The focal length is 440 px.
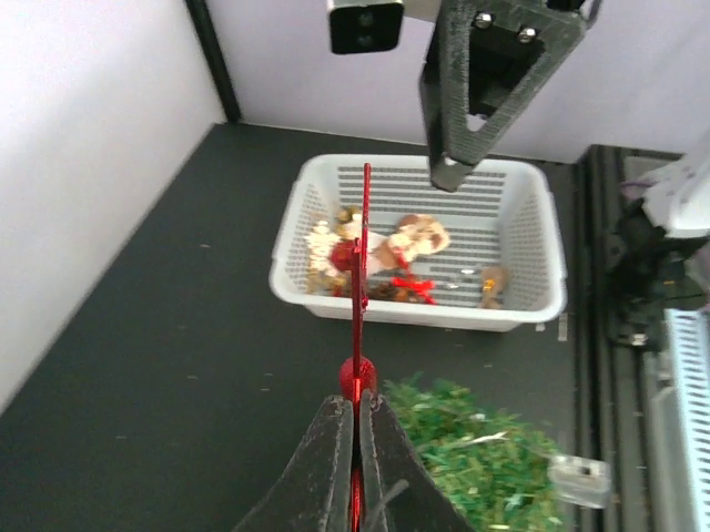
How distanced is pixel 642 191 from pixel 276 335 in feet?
2.088

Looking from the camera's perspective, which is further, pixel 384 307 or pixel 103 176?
pixel 103 176

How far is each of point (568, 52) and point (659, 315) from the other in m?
0.511

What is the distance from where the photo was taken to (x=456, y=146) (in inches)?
8.16

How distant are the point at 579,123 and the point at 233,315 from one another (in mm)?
676

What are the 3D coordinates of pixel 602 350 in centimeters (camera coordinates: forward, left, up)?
(56.2, -32.0, -10.7)

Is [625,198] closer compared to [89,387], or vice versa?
[89,387]

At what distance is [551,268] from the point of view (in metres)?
0.522

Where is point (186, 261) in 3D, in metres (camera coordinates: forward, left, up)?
(0.700, 0.272, 0.011)

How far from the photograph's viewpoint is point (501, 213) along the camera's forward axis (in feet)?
2.206

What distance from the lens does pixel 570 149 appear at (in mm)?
815

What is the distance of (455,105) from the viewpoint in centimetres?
20.4

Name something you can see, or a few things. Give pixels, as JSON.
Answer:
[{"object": "star", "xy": [365, 255]}]

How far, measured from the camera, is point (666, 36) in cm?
63.2

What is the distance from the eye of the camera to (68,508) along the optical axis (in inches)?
19.63

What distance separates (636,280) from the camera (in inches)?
22.16

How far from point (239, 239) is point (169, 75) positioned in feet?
1.062

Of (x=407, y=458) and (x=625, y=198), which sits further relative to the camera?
(x=625, y=198)
